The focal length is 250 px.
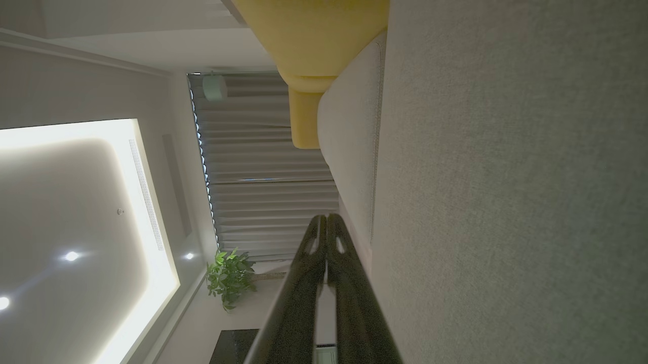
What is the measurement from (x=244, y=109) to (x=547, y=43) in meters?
3.868

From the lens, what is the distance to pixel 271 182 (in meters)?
3.942

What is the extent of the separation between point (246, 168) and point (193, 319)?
220.0cm

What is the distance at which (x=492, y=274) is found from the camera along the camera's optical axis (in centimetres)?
15.5

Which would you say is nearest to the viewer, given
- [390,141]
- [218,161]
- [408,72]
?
[408,72]

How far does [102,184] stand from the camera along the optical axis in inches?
87.08

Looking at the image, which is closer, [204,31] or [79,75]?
[204,31]

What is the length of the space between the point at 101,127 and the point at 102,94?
35.0cm

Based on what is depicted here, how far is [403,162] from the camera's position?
0.926 feet

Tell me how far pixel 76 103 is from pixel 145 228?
136.9 cm

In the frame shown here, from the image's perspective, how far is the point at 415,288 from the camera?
256 millimetres

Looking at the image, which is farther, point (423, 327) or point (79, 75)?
point (79, 75)

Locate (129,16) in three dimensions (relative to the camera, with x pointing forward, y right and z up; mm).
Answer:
(1499, -1231, 1179)

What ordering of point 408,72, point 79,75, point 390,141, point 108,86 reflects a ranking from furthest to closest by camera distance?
1. point 108,86
2. point 79,75
3. point 390,141
4. point 408,72

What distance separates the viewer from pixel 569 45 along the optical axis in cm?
10.4

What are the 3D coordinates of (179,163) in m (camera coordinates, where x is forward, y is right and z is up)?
(3.600, -2.102, 0.565)

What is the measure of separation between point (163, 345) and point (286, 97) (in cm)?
345.5

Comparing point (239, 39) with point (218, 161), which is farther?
point (218, 161)

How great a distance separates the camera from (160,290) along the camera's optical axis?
3018 mm

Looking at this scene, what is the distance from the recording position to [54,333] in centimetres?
156.2

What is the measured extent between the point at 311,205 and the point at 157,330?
2599mm

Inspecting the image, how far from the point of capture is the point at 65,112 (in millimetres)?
1895

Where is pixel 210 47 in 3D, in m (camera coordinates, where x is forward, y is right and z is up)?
(2.019, -0.936, 1.277)
